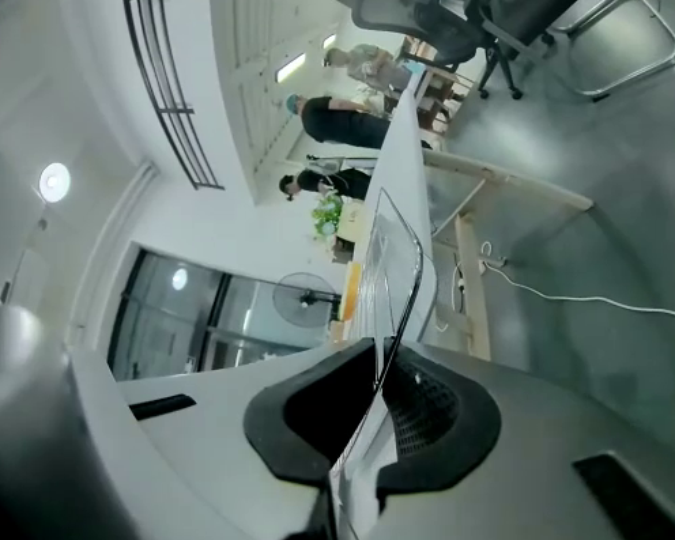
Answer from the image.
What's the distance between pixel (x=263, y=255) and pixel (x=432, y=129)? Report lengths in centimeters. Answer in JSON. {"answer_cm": 279.7}
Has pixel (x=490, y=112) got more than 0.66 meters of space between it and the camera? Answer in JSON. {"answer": true}
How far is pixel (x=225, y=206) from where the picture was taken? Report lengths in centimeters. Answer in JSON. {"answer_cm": 329.5}
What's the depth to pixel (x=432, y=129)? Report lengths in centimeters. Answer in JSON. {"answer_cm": 162.2}
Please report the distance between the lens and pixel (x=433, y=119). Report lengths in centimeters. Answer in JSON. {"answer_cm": 156.3}
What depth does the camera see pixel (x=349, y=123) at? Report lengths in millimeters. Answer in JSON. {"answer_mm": 1497}
